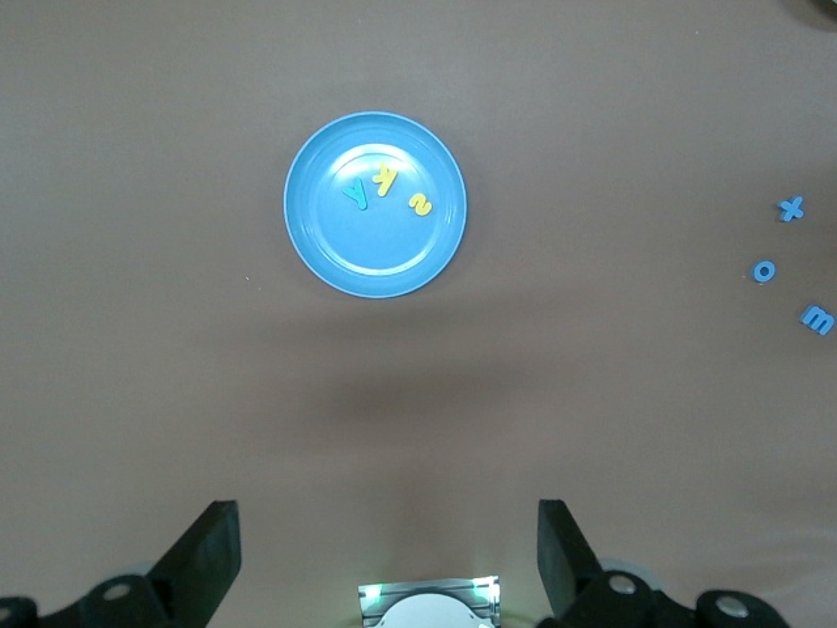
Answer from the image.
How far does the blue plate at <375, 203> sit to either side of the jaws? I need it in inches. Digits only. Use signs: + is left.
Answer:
+1.7
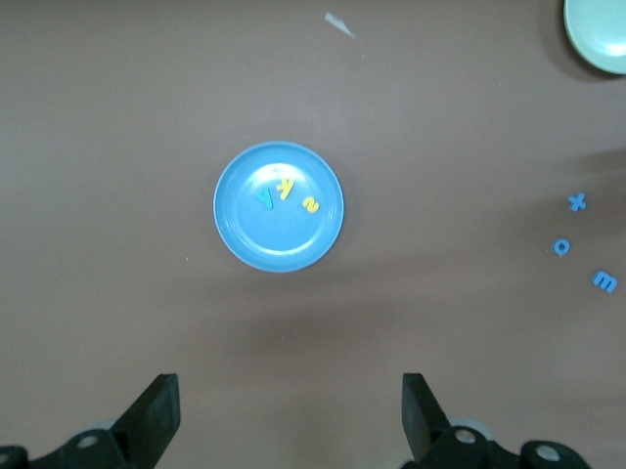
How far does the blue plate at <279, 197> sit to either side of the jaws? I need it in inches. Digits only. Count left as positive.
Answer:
+1.9
